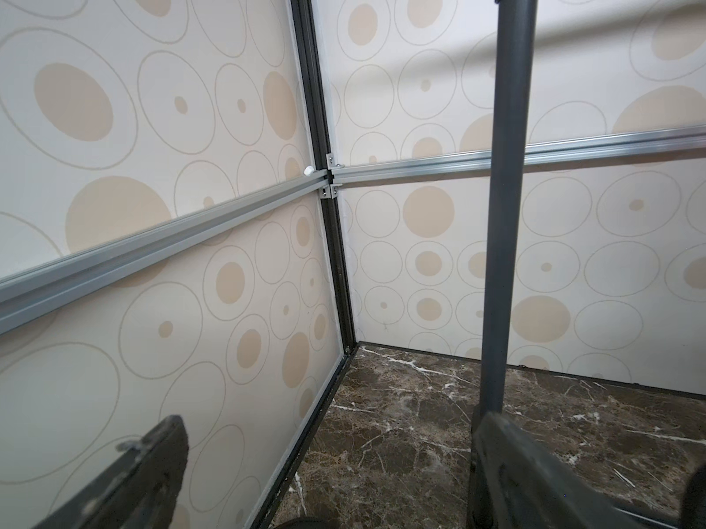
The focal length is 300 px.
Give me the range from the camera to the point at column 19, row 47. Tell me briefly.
Close to 209 millimetres.
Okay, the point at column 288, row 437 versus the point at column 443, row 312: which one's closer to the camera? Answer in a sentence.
The point at column 288, row 437 is closer to the camera.
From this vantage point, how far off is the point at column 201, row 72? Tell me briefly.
Maybe 364 millimetres.
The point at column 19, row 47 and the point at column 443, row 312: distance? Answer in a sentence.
It's about 738 millimetres.
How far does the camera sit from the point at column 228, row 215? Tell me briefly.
Around 388 millimetres.
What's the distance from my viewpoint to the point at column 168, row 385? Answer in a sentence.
I'd say 336 millimetres.
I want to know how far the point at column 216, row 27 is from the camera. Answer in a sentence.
That's 385 millimetres.
